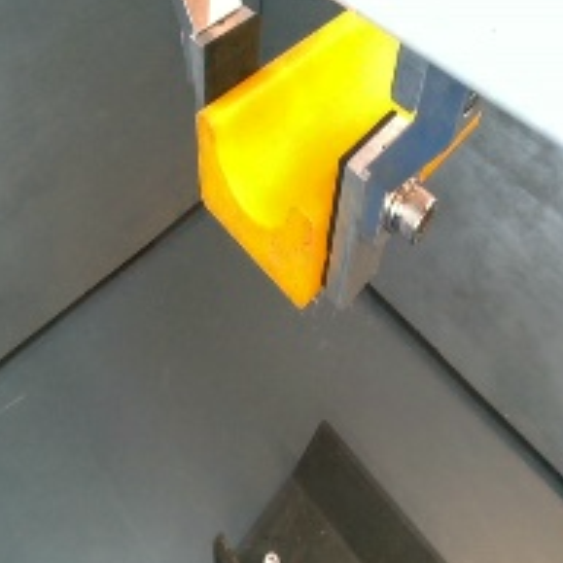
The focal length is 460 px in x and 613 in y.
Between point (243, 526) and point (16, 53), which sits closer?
point (243, 526)

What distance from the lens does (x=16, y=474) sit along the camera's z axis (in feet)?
1.03

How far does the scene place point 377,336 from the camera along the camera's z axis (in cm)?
40.5

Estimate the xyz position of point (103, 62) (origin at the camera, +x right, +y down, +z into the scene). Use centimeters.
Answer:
(-15.2, -14.0, 38.5)

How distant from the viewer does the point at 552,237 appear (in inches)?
14.28

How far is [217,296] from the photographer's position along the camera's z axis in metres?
0.41

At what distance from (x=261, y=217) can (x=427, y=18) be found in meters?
0.07

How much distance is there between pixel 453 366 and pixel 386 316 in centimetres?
6.4

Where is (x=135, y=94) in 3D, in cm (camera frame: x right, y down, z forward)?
(-13.0, -12.4, 40.3)

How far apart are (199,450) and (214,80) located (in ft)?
0.81

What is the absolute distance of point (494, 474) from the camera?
357mm

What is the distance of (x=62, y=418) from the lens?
1.113 feet

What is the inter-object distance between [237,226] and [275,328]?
25.6cm

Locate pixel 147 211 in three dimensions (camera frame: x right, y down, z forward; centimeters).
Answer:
(-12.3, -4.8, 41.5)

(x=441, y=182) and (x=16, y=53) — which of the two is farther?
(x=441, y=182)

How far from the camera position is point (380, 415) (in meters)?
0.37

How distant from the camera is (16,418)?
13.18 inches

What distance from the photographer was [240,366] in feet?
1.24

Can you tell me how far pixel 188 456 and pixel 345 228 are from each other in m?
0.26

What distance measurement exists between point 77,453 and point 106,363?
0.196 feet

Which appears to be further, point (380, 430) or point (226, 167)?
point (380, 430)

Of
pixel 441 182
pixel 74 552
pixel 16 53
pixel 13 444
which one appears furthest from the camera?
pixel 441 182

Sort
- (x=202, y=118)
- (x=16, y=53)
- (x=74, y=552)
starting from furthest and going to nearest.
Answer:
(x=16, y=53) > (x=74, y=552) > (x=202, y=118)
